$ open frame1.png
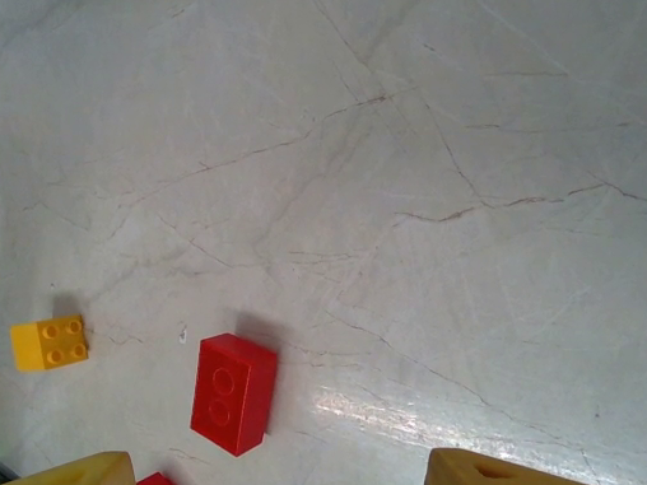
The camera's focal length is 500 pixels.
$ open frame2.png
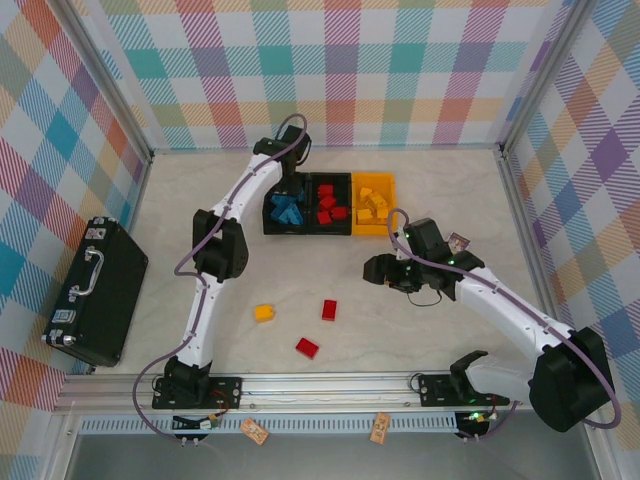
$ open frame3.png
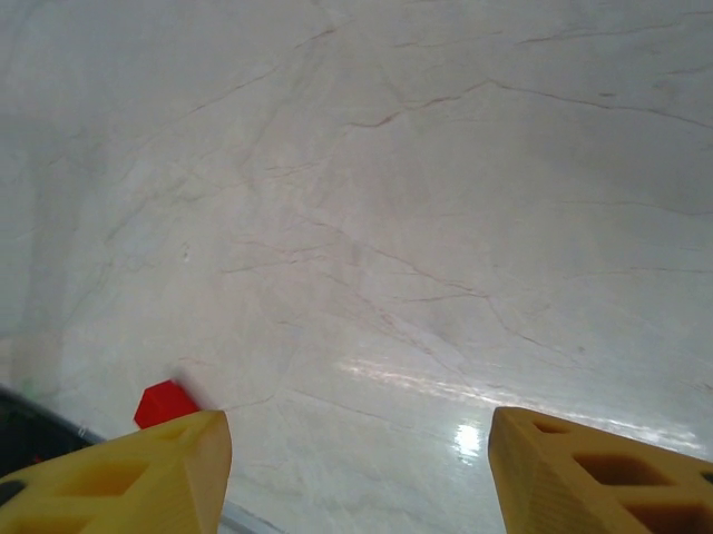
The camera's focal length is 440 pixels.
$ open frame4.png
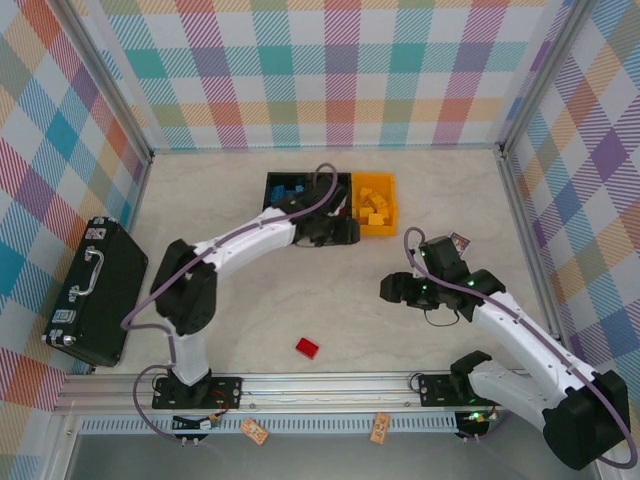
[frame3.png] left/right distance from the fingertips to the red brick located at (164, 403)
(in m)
left 0.123

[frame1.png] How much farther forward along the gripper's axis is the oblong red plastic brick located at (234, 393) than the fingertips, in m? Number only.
0.116

